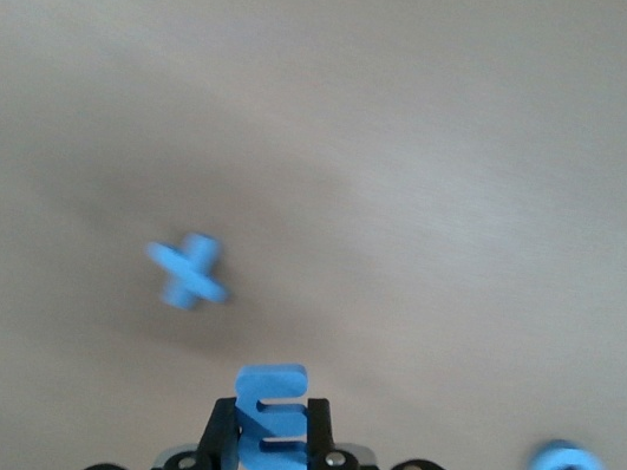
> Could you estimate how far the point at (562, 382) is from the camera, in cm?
21.9 centimetres
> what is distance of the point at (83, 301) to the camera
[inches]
8.6 inches
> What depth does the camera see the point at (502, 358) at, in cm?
21.8 centimetres
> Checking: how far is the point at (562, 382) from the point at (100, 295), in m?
0.227 metres
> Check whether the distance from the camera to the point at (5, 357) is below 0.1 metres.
no
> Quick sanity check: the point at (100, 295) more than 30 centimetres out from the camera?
no
